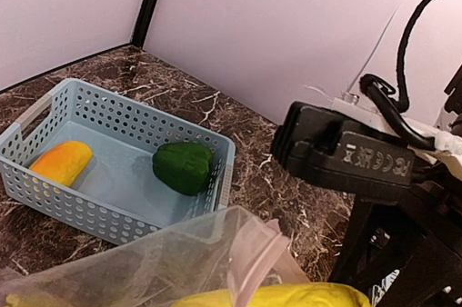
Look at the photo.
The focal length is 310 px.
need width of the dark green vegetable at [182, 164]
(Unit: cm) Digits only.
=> 8.8
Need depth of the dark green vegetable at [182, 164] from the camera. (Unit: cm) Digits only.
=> 44.1
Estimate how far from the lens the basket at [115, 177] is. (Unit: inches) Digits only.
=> 17.6
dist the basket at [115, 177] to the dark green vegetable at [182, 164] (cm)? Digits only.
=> 10.6
